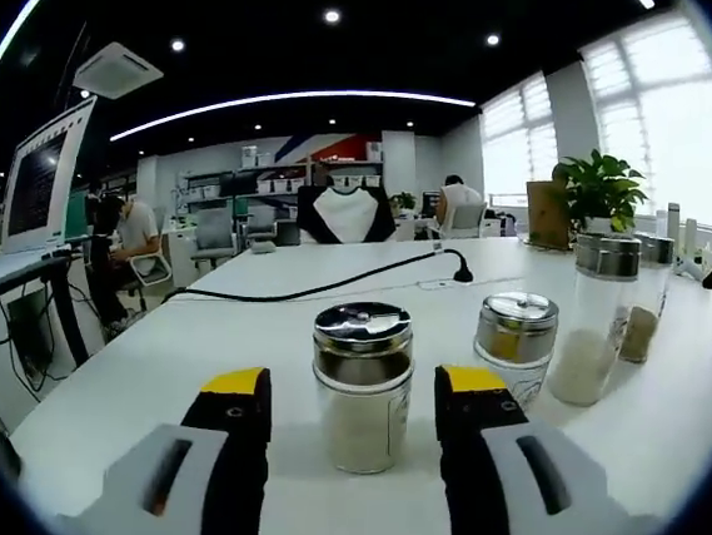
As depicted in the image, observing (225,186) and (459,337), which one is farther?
(225,186)

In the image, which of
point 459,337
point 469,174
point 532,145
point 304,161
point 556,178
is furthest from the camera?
point 304,161

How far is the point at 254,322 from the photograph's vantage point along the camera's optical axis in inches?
12.17

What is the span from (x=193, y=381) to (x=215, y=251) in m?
2.830

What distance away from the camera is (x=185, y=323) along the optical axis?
0.955 feet

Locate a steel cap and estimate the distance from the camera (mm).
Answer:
(362, 389), 94 mm

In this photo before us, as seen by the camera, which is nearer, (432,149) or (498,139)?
(498,139)

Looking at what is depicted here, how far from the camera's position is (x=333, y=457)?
11.4cm

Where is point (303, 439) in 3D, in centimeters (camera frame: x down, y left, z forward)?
(10.6, 3.2, 13.6)

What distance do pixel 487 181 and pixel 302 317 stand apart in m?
4.299

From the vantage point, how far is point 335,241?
113.8cm

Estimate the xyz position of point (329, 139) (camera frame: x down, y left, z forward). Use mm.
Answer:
(-2521, 523, 4769)

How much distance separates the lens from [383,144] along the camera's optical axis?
4733 millimetres

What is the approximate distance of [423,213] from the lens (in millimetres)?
3094

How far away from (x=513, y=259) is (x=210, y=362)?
27.43 inches

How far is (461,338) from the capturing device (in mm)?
254

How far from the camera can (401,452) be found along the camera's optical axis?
0.114 metres

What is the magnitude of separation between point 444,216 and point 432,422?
2.474 metres
